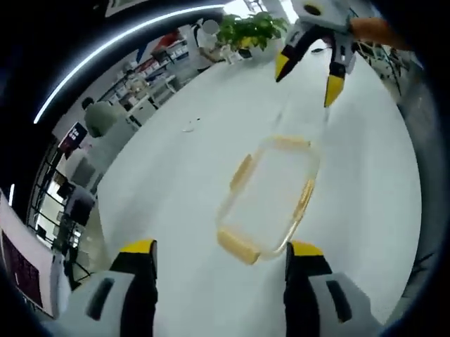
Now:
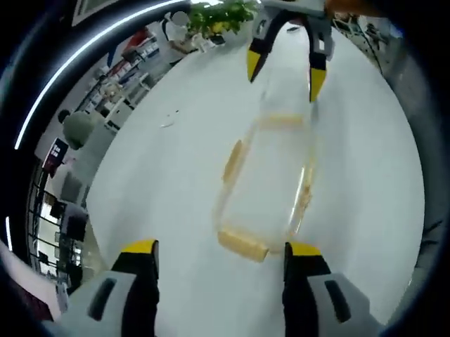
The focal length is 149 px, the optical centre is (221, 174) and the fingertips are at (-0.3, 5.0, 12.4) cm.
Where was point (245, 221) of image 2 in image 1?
[244, 226]
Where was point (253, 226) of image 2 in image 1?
[250, 231]
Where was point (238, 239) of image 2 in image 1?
[235, 242]
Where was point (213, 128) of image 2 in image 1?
[229, 140]
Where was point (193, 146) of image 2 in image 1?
[209, 153]
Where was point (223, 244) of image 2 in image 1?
[222, 246]
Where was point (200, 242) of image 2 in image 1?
[200, 241]
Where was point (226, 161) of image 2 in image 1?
[236, 169]
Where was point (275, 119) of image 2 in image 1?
[285, 140]
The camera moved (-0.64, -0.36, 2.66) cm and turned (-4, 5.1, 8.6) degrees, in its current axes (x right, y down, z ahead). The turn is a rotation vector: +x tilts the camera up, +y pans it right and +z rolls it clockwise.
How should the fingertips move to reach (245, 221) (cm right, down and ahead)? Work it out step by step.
Match in image 1: (244, 226)
Lens distortion: too large to triangulate
Depth by eye ≈ 17.6 cm
Right of the camera ≈ 2.9 cm
Down from the camera ≈ 5.8 cm
From the fingertips = (right, down, depth) - fingertips = (2.9, 5.8, 17.6) - (-0.3, 5.0, 12.4) = (3.2, 0.8, 5.2) cm
If I closed now, would that point be between the fingertips? no
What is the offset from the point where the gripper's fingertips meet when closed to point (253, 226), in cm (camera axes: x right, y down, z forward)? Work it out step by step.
Match in image 1: (250, 231)
Lens distortion: too large to triangulate
Depth by eye ≈ 16.9 cm
Right of the camera ≈ 3.8 cm
Down from the camera ≈ 6.3 cm
From the fingertips = (right, down, depth) - fingertips = (3.8, 6.3, 16.9) - (-0.3, 5.0, 12.4) = (4.1, 1.3, 4.5) cm
If I closed now, would that point be between the fingertips? no
